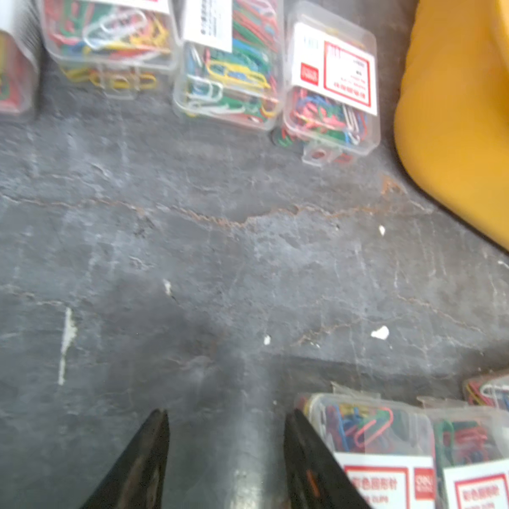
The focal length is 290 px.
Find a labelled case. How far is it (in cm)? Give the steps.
Pixel: (113, 43)
Edge pixels: (47, 49), (180, 49)
Apparent size = 180 - 47 = 133 px
Actual size ≈ 5.1 cm
Distance = focal length * actual size / apparent size = 290 * 5.1 / 133 = 11.1 cm
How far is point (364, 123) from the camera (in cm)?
14.4
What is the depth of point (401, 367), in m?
0.147
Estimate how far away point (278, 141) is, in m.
0.150
